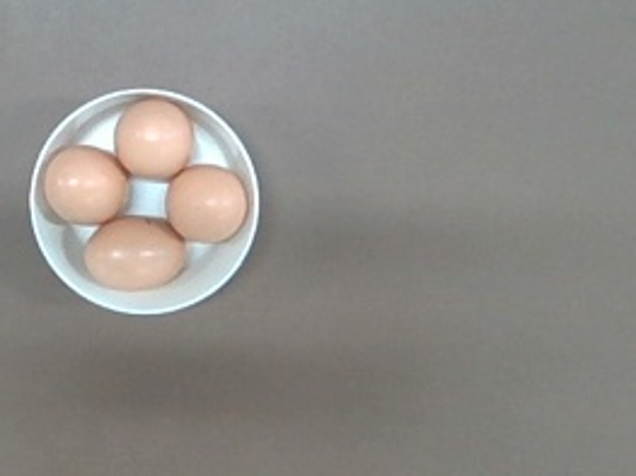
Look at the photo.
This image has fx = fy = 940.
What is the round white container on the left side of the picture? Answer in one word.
Bowl

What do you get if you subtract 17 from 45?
Subtracting 17 from 45 gives 28.

What's the distance from my viewpoint to the point at x=366, y=254? I need it in centimeters. Leave out the unit.
55.0

Range to the point at x=201, y=288? I need it in centimeters. Leave out the unit.
49.7

In terms of depth, which comes first from the camera: the bowl at x=47, y=247 or the point at x=339, y=438?
bowl at x=47, y=247

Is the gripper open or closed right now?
The gripper isn't visible in this picture, so I can't tell.

How far is the point at x=419, y=421 from me, looking through this camera? I need it in centimeters. Leave out the unit.
57.5

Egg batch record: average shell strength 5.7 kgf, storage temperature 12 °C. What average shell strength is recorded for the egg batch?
The recorded average shell strength is 5.7 kgf.

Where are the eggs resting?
In the white bowl

